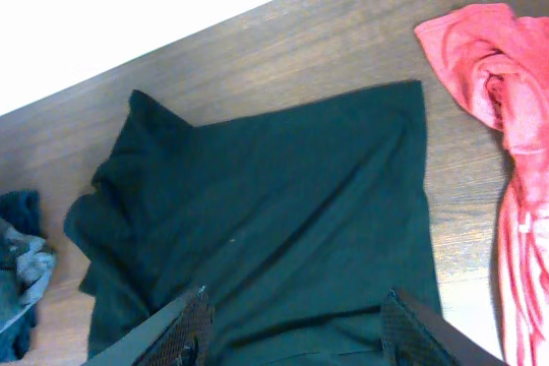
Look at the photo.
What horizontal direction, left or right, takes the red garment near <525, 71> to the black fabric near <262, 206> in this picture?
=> left
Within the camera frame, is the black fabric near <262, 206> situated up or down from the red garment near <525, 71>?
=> down
